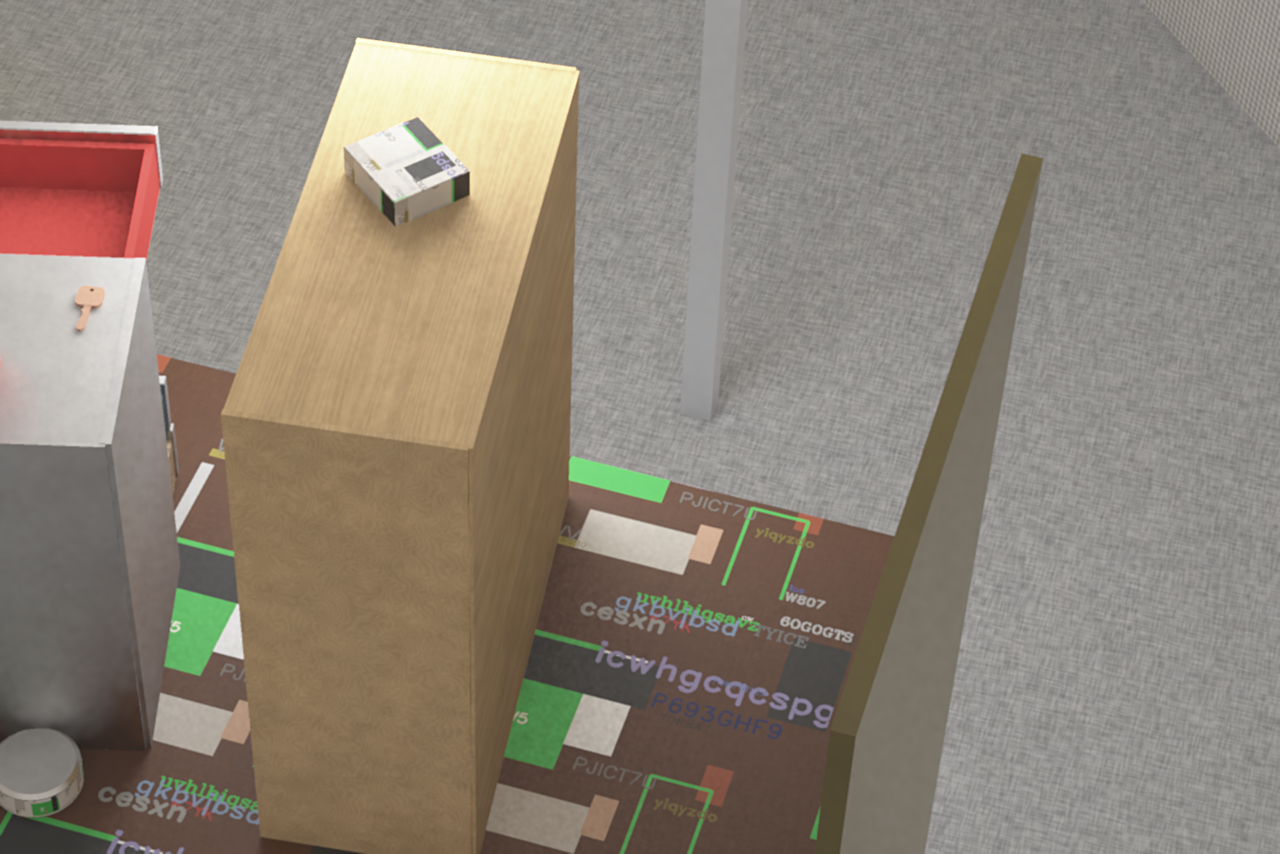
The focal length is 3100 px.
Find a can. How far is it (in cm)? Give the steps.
Position in the image: (39, 772)
Endpoints: (41, 728), (41, 816)
Span in the image = 816 - 728 = 88 px
True span ≈ 8.6 cm
Distance = focal length × true span / span in the image = 3100 × 8.6 / 88 = 303.0 cm
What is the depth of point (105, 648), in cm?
284.3
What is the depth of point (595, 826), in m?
2.911
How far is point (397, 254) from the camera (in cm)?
261.1
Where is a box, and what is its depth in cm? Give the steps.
Position in the image: (406, 171)
Endpoints: (362, 190), (450, 152)
Span in the image = √((450 - 362)² + (190 - 152)²) = 96 px
True span ≈ 8.2 cm
Distance = focal length × true span / span in the image = 3100 × 8.2 / 96 = 264.8 cm
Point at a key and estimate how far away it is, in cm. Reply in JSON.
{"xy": [88, 301], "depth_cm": 276.1}
